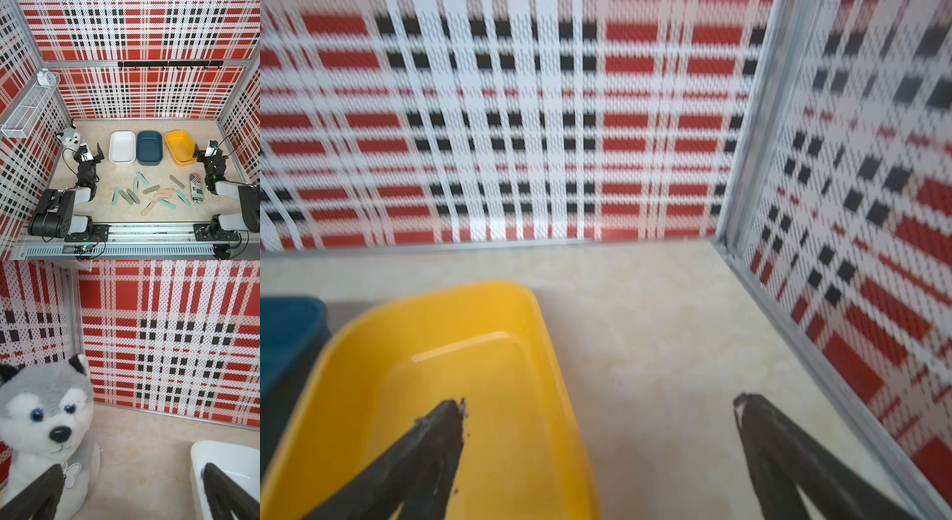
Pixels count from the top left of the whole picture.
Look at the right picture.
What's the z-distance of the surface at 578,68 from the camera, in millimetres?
398 millimetres
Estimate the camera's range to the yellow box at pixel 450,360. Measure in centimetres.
29.3 centimetres
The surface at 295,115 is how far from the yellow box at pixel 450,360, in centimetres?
40.0 centimetres
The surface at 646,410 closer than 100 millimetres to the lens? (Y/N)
N
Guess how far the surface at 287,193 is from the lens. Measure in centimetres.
43.8 centimetres
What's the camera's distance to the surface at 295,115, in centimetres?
38.3 centimetres
